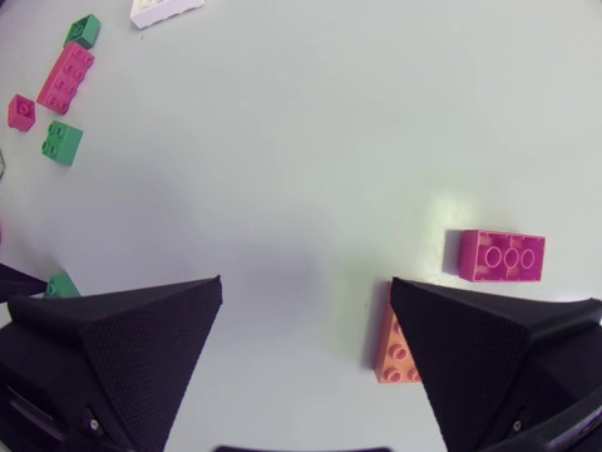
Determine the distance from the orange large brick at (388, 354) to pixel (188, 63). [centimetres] 23.9 cm or so.
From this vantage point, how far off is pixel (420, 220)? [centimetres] Somewhere near 16.8 cm.
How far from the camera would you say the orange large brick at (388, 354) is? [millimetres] Its depth is about 150 mm.
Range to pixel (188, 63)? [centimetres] I'd estimate 17.6 cm.
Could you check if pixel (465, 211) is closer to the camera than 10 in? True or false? true
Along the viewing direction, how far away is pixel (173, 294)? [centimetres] Pixel (173, 294) sits about 7.9 cm away.
